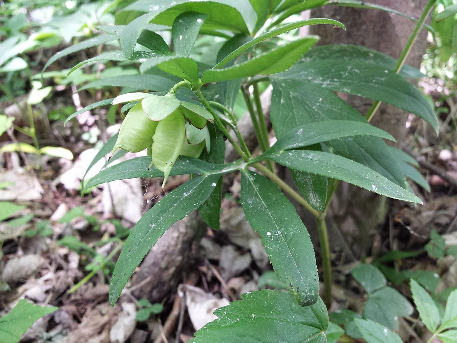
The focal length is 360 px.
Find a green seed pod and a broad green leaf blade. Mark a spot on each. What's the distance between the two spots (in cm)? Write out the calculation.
Green seed pod: pixel (168, 143), depth ≈ 13.5 cm
Broad green leaf blade: pixel (362, 83), depth ≈ 17.9 cm
Offset across the image ≈ 9.4 cm
Depth offset = 17.9 - 13.5 = 4.4 cm
Total distance = √(offset across the image² + depth offset²) = √(9.4² + 4.4²) = 10.4 cm
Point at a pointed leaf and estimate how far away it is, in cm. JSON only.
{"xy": [342, 172], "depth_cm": 13.3}
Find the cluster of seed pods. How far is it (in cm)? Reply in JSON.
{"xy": [162, 129], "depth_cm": 13.3}
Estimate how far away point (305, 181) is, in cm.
15.9
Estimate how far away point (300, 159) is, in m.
0.15
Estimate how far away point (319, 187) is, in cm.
15.7
